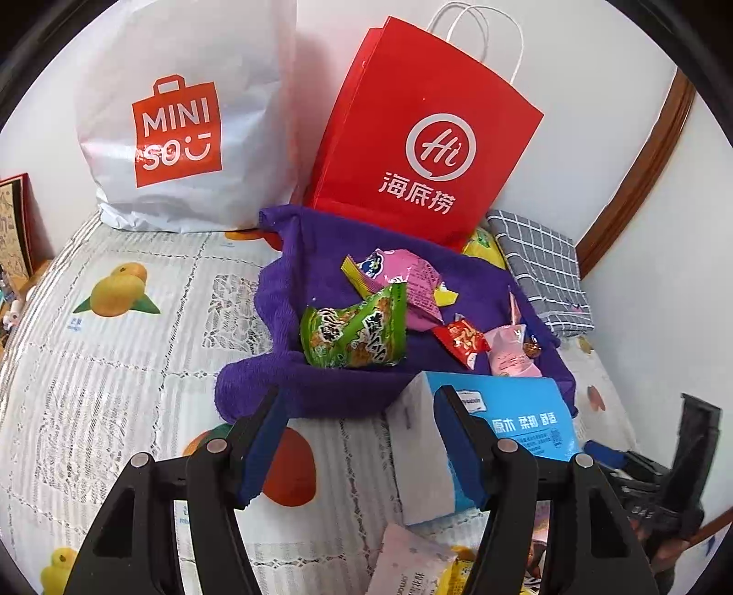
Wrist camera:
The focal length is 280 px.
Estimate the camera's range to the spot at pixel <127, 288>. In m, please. about 0.177 meters
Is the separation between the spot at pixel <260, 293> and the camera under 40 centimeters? yes
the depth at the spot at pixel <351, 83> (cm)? about 21.9 centimeters
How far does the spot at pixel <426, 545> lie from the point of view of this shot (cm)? about 13.5 centimeters
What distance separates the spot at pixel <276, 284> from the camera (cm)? about 19.6 centimeters
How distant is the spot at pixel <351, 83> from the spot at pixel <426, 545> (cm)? about 40.5 centimeters
